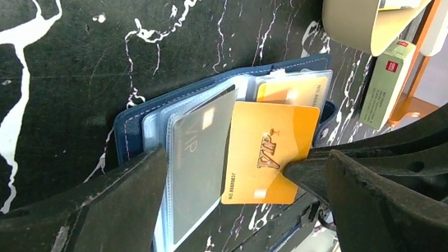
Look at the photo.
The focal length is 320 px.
1. Can you tell whether the orange credit card at (x=271, y=134) is broader than 10cm?
No
